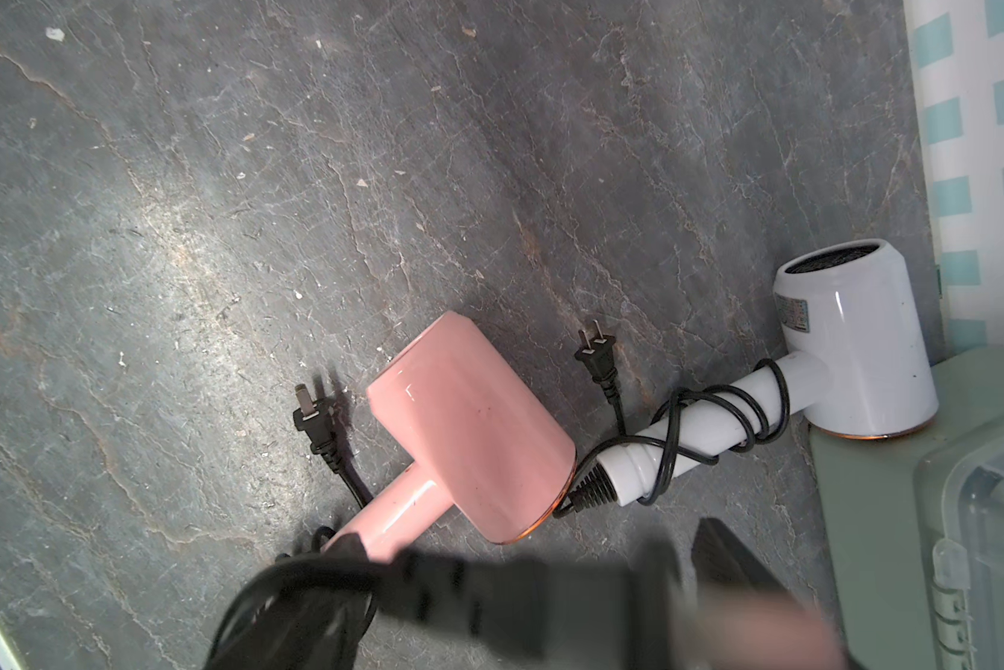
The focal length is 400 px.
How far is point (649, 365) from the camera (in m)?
0.30
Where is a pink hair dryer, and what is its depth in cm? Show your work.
Location: (493, 451)
Endpoints: (368, 387), (499, 543)
Size in the image = √((499 - 368)² + (543 - 387)²) = 204 px
True size ≈ 10.7 cm
Distance from the camera = focal length · true size / size in the image = 400 · 10.7 / 204 = 21.0 cm
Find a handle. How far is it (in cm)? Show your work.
Location: (413, 502)
Endpoints: (371, 501), (409, 543)
Size in the image = √((409 - 371)² + (543 - 501)²) = 57 px
True size ≈ 3.3 cm
Distance from the camera = focal length · true size / size in the image = 400 · 3.3 / 57 = 23.2 cm
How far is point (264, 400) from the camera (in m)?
0.26
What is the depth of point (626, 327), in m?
0.29
